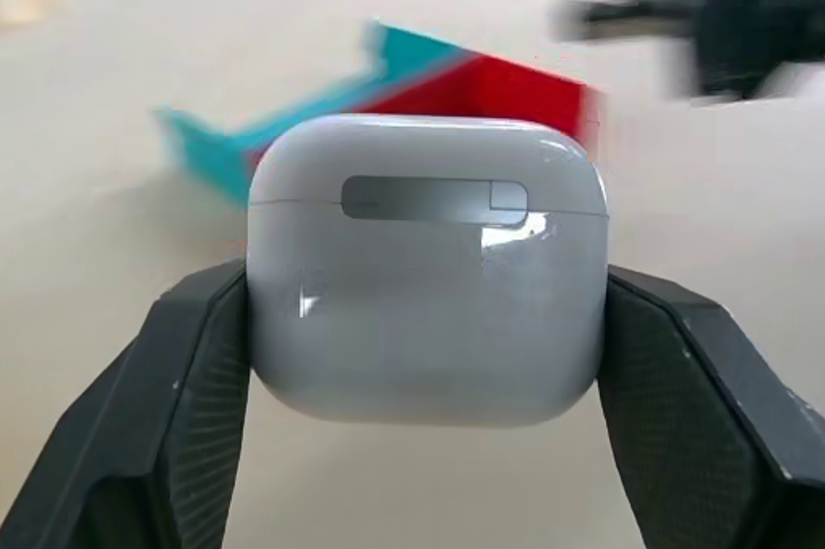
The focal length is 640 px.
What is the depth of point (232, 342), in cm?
8.7
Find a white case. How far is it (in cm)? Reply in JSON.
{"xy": [428, 251], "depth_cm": 8.7}
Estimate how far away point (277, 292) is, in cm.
8.9
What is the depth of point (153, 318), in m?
0.08
